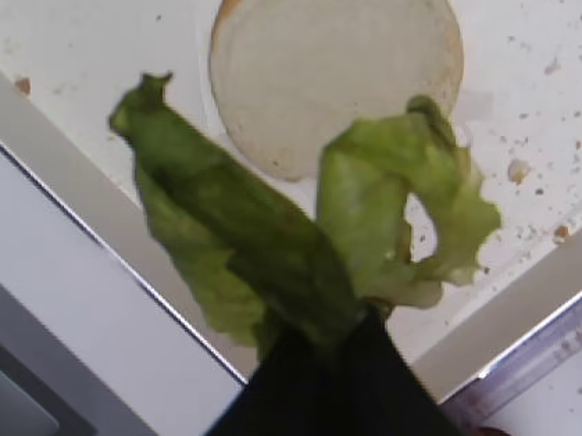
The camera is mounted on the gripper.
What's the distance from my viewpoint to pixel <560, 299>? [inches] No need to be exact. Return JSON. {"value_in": 10}
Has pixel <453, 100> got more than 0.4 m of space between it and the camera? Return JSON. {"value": false}
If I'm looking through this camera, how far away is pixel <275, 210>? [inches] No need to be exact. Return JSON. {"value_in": 4}
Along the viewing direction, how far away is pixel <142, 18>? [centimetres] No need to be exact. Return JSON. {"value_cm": 26}
